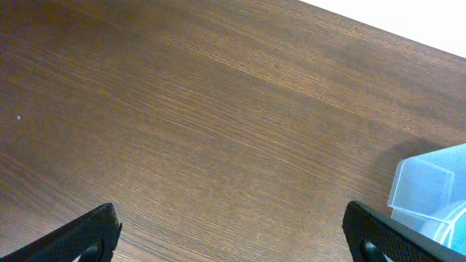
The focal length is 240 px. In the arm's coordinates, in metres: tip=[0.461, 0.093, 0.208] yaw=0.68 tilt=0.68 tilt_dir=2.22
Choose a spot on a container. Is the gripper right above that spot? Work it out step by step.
Container: pixel (427, 193)
Going straight down, the gripper lands at: (228, 195)
Gap right in the picture ≈ 0.260 m
Gap up in the picture ≈ 0.005 m
Picture right, in the arm's axes = (cos(yaw), sin(yaw)) = (cos(0.68), sin(0.68)) = (0.778, 0.629)
Picture up, in the arm's axes = (-sin(yaw), cos(yaw)) = (-0.629, 0.778)
Move = gap right × picture right + gap up × picture up = 0.260 × (0.778, 0.629) + 0.005 × (-0.629, 0.778) = (0.199, 0.167) m
Goal = tip + move = (0.461, 0.093) + (0.199, 0.167) = (0.660, 0.260) m
Distance to move = √(0.199² + 0.167²) = 0.260 m
Lined up (within 0.02 m)? 0.260 ≥ 0.02, so no
